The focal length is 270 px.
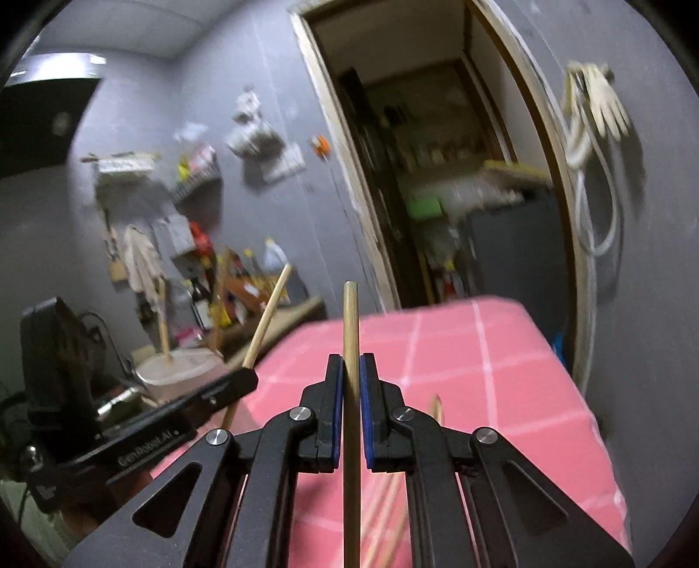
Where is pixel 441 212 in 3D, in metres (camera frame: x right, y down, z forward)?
(0.686, -0.579, 1.808)

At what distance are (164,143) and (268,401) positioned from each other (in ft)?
4.176

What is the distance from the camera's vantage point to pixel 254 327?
27.51 inches

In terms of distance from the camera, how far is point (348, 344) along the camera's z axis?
0.125 m

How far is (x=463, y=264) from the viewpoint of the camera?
159.6cm

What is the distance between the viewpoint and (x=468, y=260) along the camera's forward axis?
1375 millimetres

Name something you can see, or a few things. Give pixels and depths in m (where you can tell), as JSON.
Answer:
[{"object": "open doorway", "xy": [441, 183], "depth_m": 1.857}, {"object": "cloth", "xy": [480, 371], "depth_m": 0.285}, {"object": "thicker wooden stick", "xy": [351, 319], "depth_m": 0.133}, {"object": "basket", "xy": [178, 371]}]

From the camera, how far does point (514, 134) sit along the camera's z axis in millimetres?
1232

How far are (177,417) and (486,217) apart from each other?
3.920ft

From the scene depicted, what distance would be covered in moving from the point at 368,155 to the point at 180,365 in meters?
1.554

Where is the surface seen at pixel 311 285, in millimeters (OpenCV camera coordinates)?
(-130, -22, 976)

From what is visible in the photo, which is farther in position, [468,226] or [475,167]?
[475,167]

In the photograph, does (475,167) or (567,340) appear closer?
(567,340)

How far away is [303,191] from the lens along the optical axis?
87.4 cm

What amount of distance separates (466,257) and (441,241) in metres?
0.597

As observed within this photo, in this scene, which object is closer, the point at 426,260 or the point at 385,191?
the point at 385,191

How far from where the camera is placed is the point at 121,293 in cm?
71.4

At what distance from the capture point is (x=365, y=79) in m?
1.689
